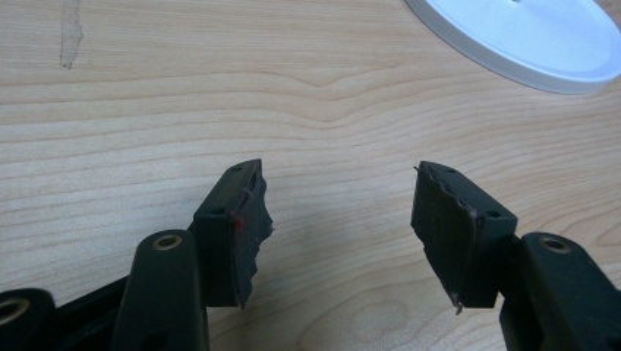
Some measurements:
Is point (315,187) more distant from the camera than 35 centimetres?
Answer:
Nope
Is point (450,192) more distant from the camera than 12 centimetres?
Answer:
Nope
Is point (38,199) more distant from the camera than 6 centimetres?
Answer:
Yep
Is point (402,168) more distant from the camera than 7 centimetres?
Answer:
Yep
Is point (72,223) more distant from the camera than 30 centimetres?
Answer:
Nope
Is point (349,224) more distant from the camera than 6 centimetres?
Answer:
Yep
